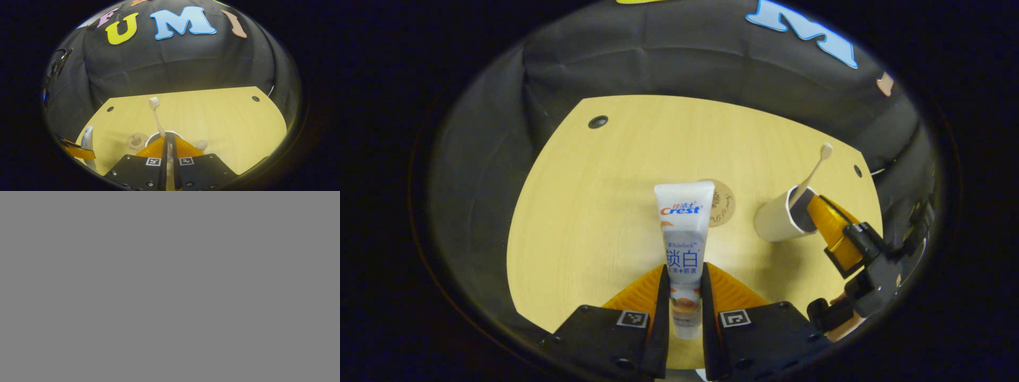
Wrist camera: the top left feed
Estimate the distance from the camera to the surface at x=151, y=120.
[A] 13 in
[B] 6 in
A
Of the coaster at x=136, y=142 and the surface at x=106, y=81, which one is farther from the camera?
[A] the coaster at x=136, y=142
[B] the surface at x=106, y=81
B
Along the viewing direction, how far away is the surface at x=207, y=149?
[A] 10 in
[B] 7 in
B
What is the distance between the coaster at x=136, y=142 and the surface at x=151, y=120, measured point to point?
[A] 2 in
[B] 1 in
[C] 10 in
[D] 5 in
D
